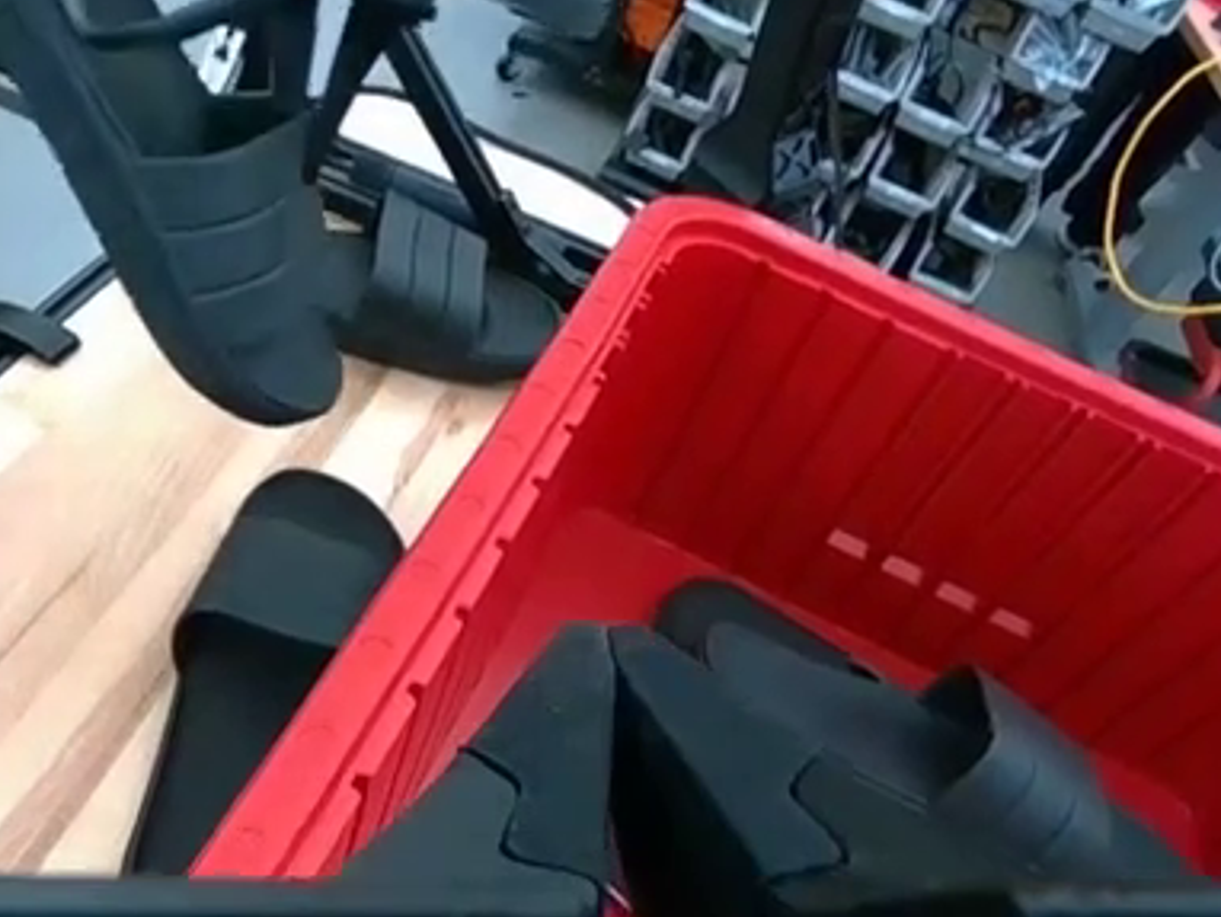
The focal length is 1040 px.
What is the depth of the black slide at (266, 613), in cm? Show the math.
True size ≈ 17.4 cm
Endpoints: (150, 788), (349, 490)
Apparent size = √((349 − 150)² + (788 − 490)²) = 358 px
Distance = focal length × true size ÷ apparent size = 1040 × 17.4 ÷ 358 = 50.5 cm
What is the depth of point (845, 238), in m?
2.31
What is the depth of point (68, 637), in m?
0.49
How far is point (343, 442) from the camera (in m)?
0.61
